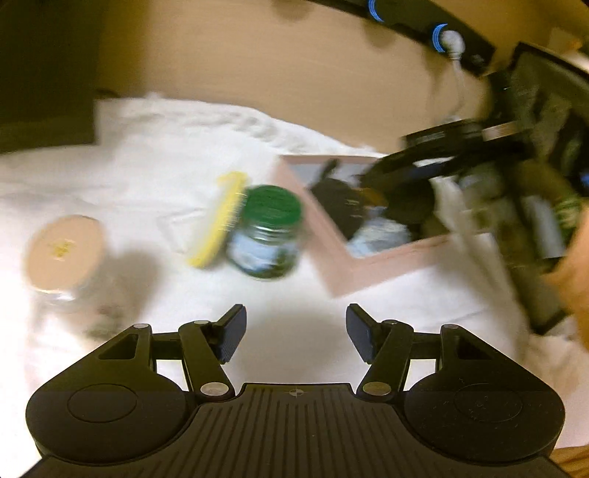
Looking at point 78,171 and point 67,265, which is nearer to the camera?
point 67,265

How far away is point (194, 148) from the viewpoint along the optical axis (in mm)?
350

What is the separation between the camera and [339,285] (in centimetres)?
29.3

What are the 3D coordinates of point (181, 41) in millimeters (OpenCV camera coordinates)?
(-160, -280, 276)

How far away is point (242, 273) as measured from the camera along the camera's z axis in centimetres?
29.1

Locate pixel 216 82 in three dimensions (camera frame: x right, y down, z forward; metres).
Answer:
(-0.117, -0.234, 0.337)

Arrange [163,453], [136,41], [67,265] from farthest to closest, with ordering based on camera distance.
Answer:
[136,41] → [67,265] → [163,453]

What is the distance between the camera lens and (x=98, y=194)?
0.285 meters

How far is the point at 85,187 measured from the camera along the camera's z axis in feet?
0.924

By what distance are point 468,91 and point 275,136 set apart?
0.385 meters

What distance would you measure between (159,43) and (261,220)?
0.306m

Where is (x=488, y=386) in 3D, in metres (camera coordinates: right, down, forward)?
(0.051, 0.038, 0.051)

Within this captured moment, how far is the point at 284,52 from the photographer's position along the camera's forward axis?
319 millimetres

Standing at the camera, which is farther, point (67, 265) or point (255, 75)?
point (255, 75)

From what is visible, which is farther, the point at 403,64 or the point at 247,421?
the point at 403,64

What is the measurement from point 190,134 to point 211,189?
88 mm

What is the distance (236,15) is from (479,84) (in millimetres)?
451

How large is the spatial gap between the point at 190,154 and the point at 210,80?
116 mm

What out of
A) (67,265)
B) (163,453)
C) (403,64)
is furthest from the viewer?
(403,64)

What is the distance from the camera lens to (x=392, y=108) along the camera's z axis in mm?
407

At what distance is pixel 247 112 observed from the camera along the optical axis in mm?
372

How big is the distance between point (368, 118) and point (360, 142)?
1.86 inches

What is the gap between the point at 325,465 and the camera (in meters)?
0.038
